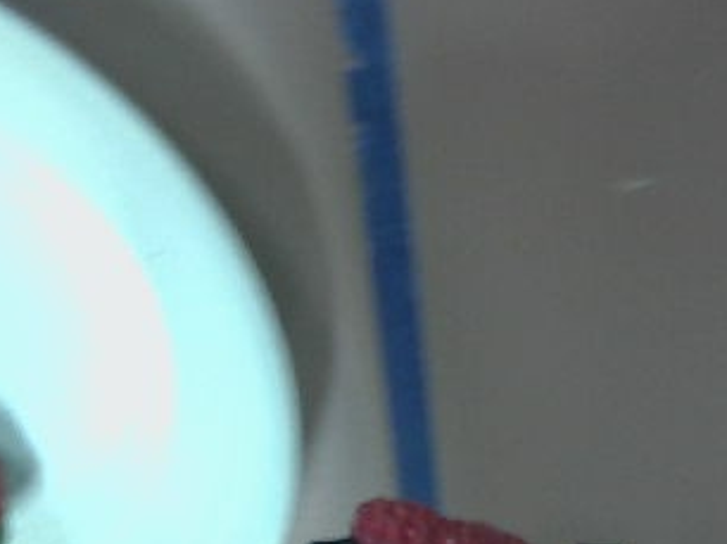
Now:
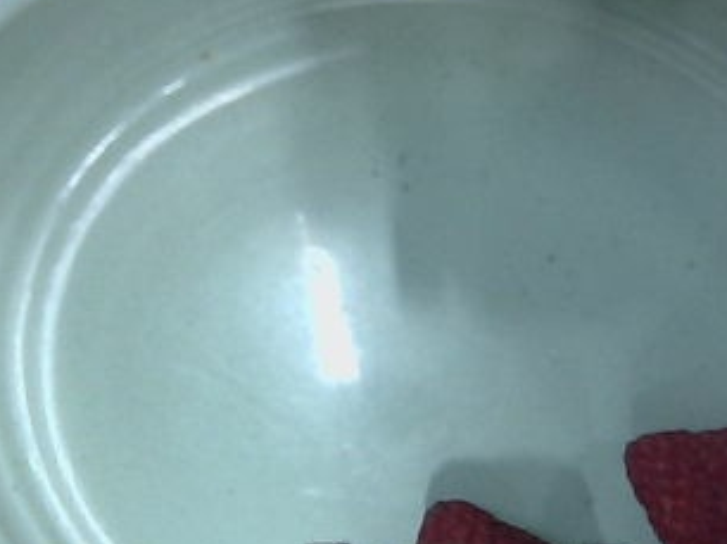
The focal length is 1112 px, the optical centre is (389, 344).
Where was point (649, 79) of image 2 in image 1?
out of view
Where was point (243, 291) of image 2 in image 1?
out of view
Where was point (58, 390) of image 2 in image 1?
out of view
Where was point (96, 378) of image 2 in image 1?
out of view
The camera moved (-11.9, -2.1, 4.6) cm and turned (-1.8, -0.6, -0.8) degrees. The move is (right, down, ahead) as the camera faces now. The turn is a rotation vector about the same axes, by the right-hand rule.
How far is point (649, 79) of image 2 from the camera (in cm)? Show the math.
In image 1: out of view, so can't triangulate
Depth by eye ≈ 15.7 cm
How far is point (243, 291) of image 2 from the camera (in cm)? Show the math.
In image 1: out of view, so can't triangulate
Depth by eye ≈ 18.4 cm
